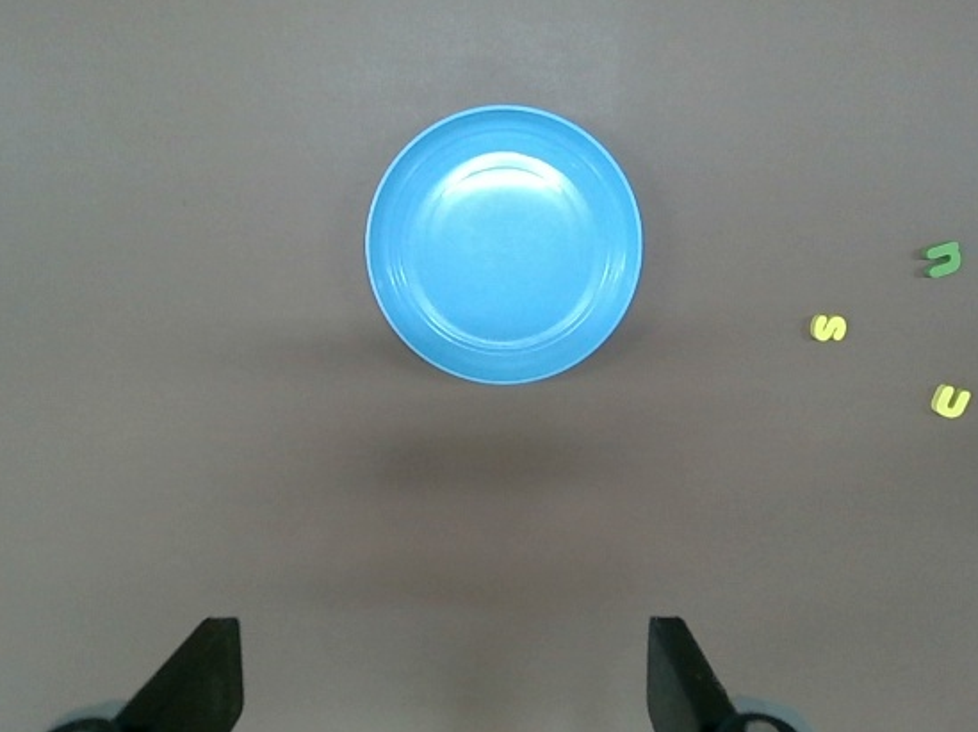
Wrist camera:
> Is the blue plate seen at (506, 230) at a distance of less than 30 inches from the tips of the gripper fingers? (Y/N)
Y.
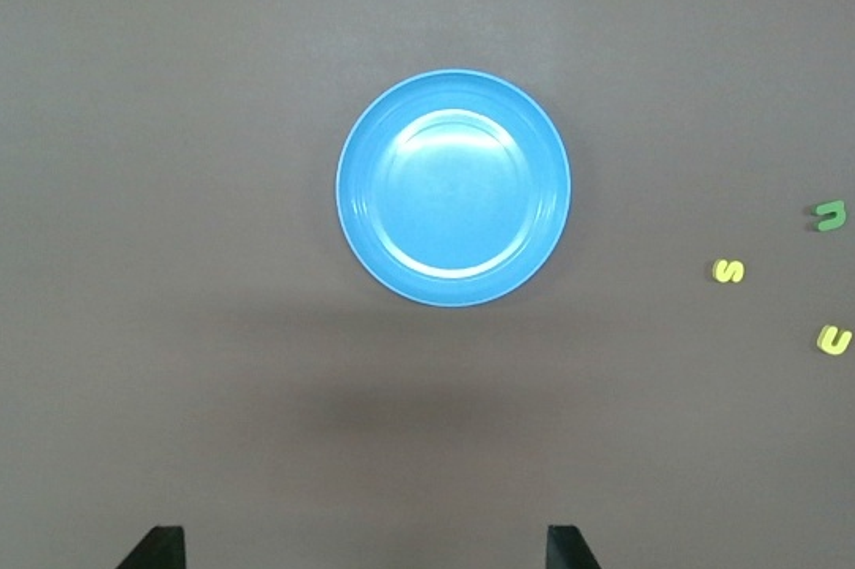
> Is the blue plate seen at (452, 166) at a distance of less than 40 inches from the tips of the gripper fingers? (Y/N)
Y.
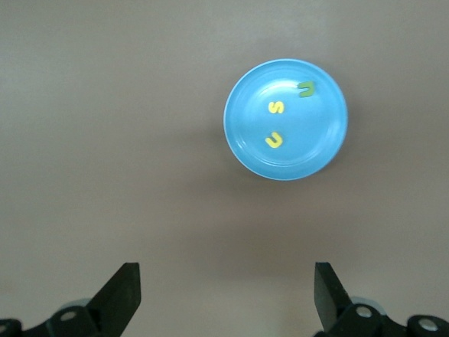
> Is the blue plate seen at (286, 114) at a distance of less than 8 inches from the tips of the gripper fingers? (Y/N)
N.
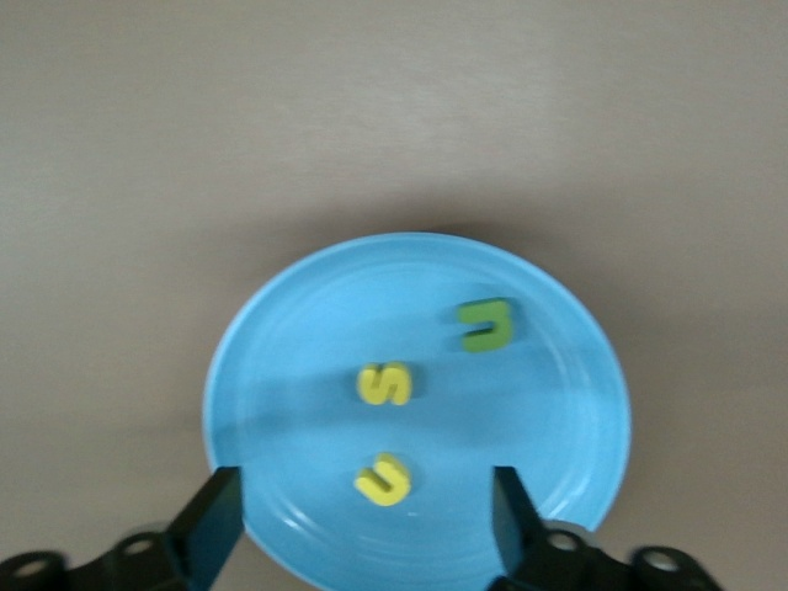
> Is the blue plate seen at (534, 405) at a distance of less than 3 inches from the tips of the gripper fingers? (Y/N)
N.
